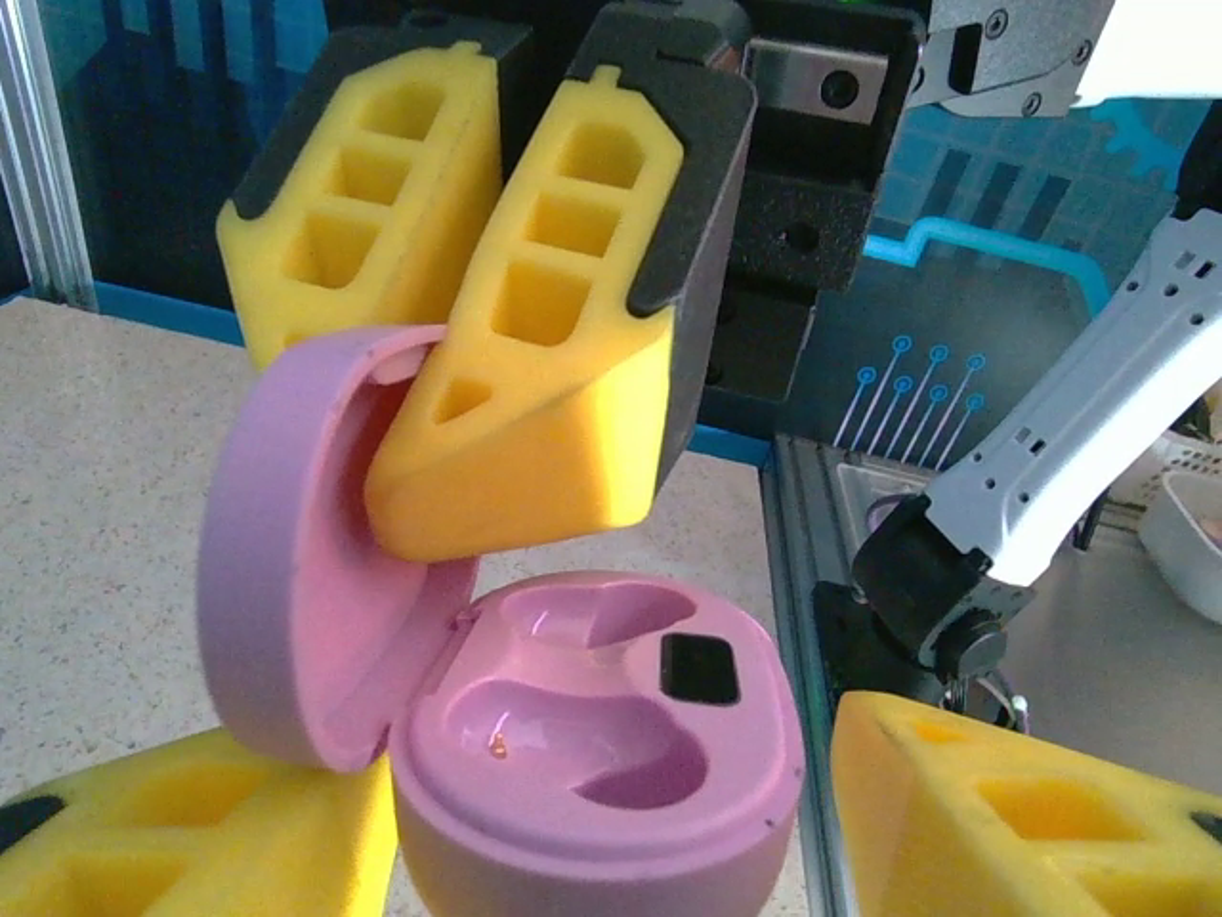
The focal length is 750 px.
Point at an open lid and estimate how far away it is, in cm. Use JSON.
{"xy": [287, 554], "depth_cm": 5.1}
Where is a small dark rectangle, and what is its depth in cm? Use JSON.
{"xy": [703, 669], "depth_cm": 7.6}
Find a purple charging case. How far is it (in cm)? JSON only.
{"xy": [592, 755], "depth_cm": 6.8}
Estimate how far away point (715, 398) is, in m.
0.74
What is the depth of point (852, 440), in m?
0.75
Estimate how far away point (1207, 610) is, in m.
0.66
